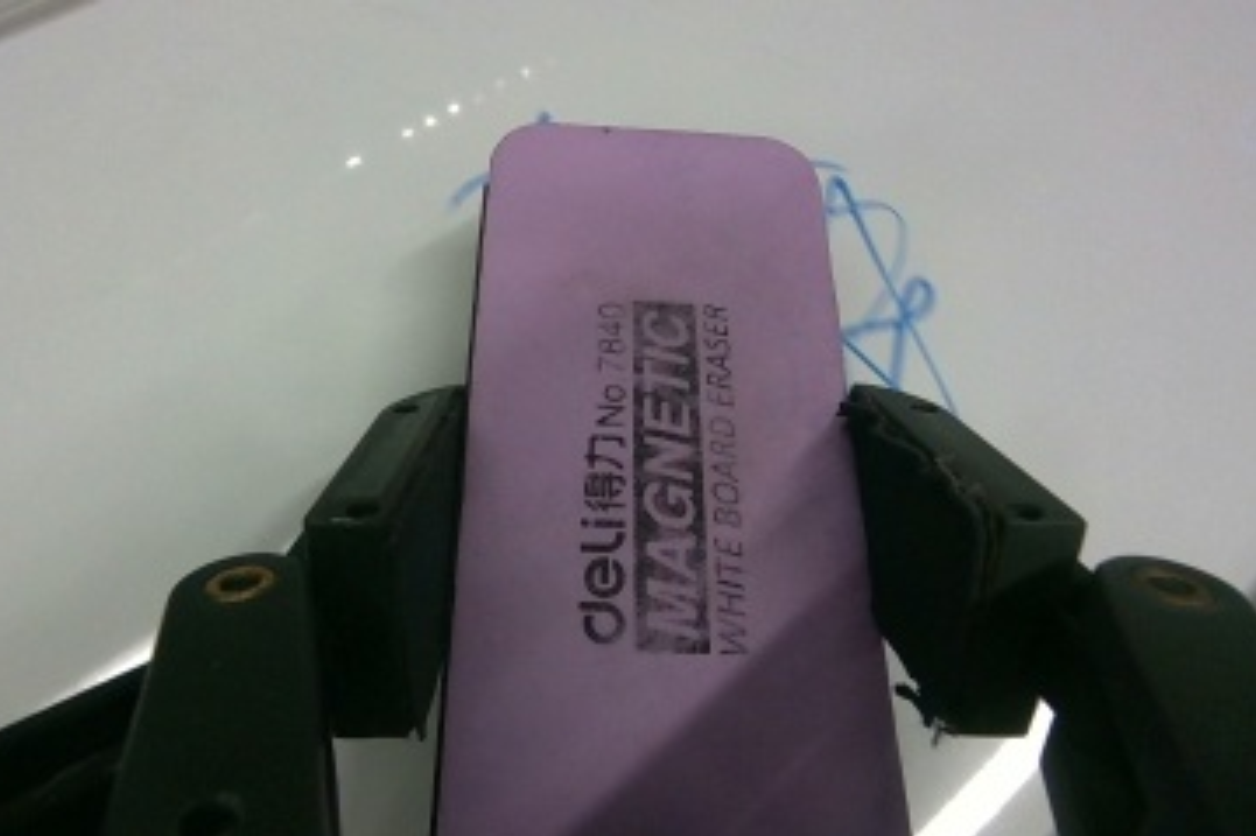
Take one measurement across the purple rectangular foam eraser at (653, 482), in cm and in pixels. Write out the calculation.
Physical span: about 4.4 cm
Edge pixels: (467, 482), (851, 482)
Apparent span = 851 - 467 = 384 px
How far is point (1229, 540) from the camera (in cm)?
12.6
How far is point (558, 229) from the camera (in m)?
0.10
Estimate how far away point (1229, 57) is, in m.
0.17
